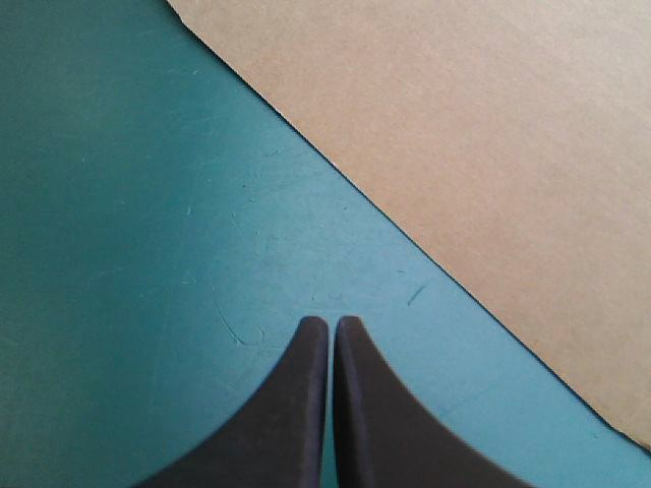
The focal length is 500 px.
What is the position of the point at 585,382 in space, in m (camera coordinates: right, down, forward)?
(0.105, 0.065, 0.204)

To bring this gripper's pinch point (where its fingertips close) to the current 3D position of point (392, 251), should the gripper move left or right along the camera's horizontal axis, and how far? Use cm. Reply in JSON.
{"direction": "right", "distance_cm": 2.9}

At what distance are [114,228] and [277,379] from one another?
0.564ft

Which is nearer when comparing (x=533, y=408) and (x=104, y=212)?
(x=533, y=408)

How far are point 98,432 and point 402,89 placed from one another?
20.5 centimetres

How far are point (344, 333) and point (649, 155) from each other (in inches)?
7.97

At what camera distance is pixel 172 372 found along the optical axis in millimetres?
211

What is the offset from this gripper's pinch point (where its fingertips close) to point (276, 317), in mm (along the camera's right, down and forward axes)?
(-22, 10, 95)

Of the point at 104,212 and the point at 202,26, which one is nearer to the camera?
the point at 104,212

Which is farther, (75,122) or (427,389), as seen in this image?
(75,122)

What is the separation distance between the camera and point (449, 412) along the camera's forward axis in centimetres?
20.2

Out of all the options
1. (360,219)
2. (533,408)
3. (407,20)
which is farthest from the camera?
(407,20)

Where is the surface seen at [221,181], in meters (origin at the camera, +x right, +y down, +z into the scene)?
(-0.049, -0.019, 0.240)

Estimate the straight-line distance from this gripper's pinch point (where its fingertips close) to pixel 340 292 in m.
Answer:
0.098

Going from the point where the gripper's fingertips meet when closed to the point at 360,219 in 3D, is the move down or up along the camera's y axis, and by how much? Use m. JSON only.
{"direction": "up", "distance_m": 0.033}

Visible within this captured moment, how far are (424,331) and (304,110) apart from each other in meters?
0.122

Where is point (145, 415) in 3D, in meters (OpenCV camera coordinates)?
(-0.072, 0.079, 0.206)

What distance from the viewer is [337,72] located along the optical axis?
0.845ft

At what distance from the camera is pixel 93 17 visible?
0.904 ft

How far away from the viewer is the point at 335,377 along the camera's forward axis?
0.103 m

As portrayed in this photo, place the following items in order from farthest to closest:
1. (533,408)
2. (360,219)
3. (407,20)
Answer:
(407,20)
(360,219)
(533,408)

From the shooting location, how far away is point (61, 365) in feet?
0.700

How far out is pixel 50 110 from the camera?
256 millimetres

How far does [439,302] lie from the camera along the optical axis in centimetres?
21.7

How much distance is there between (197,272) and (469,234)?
123 mm

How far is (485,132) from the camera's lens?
24.3 cm
